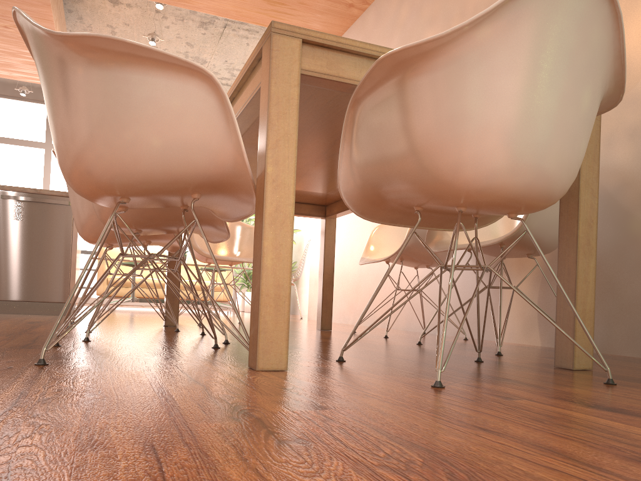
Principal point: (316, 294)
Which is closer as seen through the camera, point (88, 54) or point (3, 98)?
point (88, 54)

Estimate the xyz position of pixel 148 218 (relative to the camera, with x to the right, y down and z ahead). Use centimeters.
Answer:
(-61, -27, 202)

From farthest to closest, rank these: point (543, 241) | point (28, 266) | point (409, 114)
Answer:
point (28, 266), point (543, 241), point (409, 114)

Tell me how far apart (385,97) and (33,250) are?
3385mm

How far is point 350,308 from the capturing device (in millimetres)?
4919

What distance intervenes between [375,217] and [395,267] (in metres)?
2.60

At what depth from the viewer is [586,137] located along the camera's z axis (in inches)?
51.3

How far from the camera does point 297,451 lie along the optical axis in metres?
0.59

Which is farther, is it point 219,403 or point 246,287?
point 246,287

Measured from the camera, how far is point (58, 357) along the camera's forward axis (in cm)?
135

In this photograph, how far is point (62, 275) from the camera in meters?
3.99

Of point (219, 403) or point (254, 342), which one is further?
point (254, 342)

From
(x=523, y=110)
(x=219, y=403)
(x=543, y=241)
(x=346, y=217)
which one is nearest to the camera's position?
(x=219, y=403)

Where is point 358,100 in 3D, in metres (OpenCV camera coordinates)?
(0.11, -0.50, 1.41)

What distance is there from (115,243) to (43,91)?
138 centimetres

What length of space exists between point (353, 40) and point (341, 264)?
3.81 metres

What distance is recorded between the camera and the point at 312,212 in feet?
11.3

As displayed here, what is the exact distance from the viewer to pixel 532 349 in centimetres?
251

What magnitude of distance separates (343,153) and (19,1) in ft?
15.2

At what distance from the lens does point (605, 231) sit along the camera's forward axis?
244cm

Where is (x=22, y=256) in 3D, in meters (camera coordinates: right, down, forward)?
(-2.07, -0.27, 3.89)

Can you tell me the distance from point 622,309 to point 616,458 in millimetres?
1983

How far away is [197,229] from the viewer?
2.20 m
